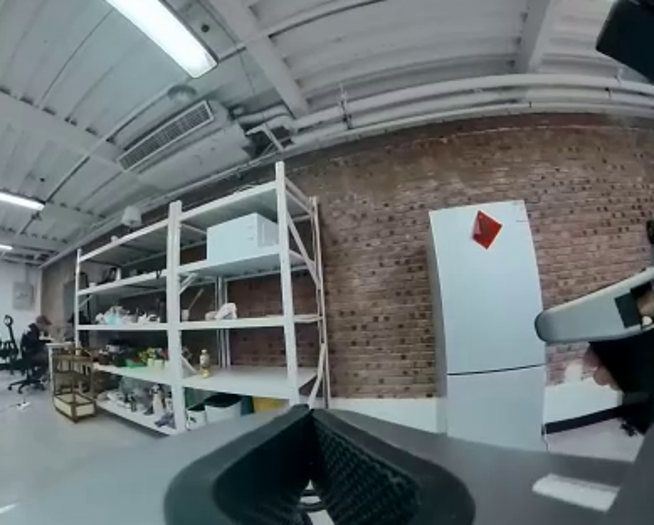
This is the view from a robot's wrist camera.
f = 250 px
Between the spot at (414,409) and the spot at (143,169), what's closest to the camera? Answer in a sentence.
The spot at (414,409) and the spot at (143,169) differ in depth, and the closer of them is the spot at (414,409).
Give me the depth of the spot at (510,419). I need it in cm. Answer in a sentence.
In this image, the depth of the spot at (510,419) is roughly 99 centimetres.
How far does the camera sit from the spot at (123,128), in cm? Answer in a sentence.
The photo places the spot at (123,128) at a depth of 190 centimetres.
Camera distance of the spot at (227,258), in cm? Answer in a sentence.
Seen from the camera, the spot at (227,258) lies at a depth of 156 centimetres.
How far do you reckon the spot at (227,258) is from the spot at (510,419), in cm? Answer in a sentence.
The real-world distance between the spot at (227,258) and the spot at (510,419) is approximately 186 centimetres.
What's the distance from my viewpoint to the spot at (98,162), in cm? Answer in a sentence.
Seen from the camera, the spot at (98,162) lies at a depth of 219 centimetres.
